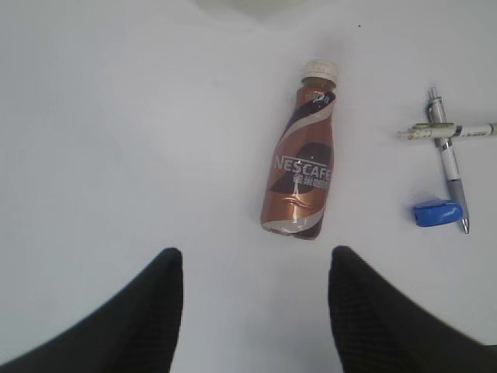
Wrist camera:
Input: What's your best estimate of how long the coffee bottle at x=299, y=180 is? A rough figure will do.
Output: 161 millimetres
Input: dist the coffee bottle at x=299, y=180 to the blue sharpener at x=432, y=213? A rough figure will do.
Output: 131 millimetres
Input: Not the length, the width: how wide is the coffee bottle at x=299, y=180? A rough figure will do.
Output: 51 millimetres
Input: distance camera the blue sharpener at x=432, y=213
A rough figure will do.
Output: 357 millimetres
